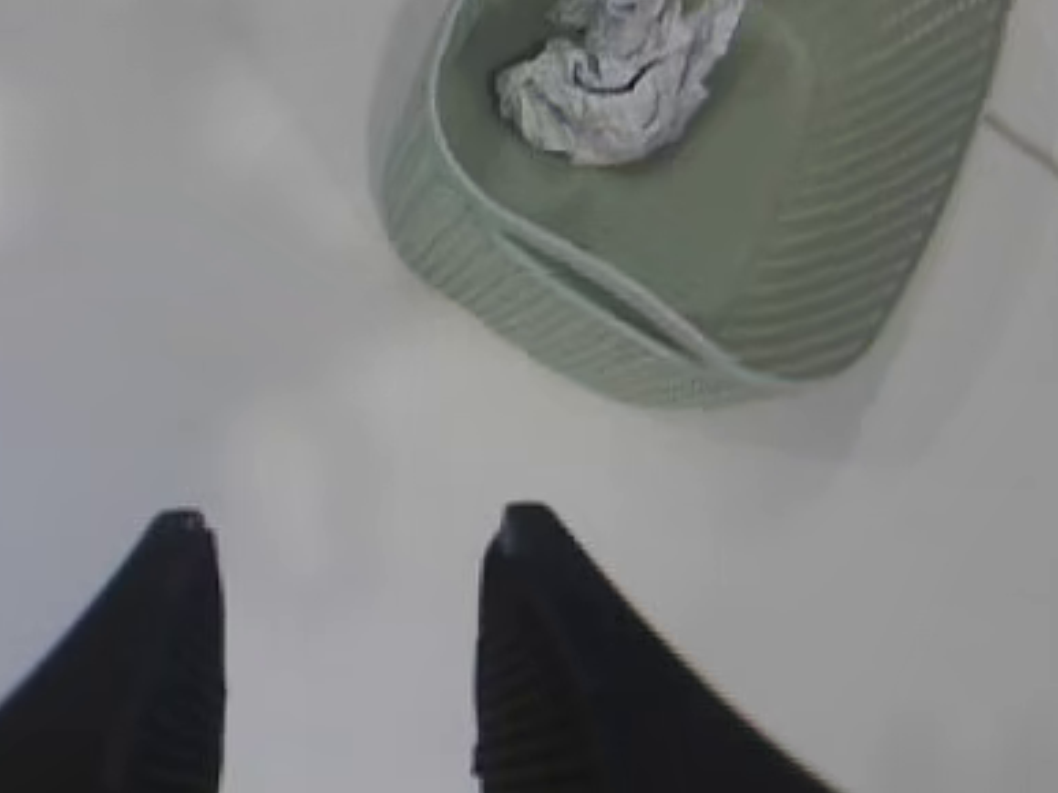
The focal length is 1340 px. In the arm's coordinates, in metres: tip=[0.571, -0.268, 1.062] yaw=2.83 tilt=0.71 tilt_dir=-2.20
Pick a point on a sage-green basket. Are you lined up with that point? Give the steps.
Sage-green basket: pixel (725, 269)
Going straight down, the gripper lands at: (74, 588)
Error right in the picture ≈ 0.221 m
Error up in the picture ≈ 0.107 m
Picture right, in the arm's axes = (cos(yaw), sin(yaw)) = (cos(2.83), sin(2.83)) = (-0.952, 0.307)
Picture up, in the arm's axes = (-sin(yaw), cos(yaw)) = (-0.307, -0.952)
Move = error right × picture right + error up × picture up = 0.221 × (-0.952, 0.307) + 0.107 × (-0.307, -0.952) = (-0.243, -0.034) m
Target = tip + move = (0.571, -0.268) + (-0.243, -0.034) = (0.328, -0.302) m
Length of the move = √((-0.243)² + (-0.034)²) = 0.245 m
Lined up (within 0.02 m)? 0.245 ≥ 0.02, so no
